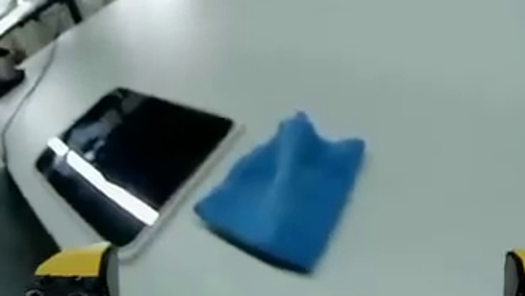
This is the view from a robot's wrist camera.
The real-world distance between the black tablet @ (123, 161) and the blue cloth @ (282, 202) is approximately 7 inches.
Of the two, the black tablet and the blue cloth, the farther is the black tablet.
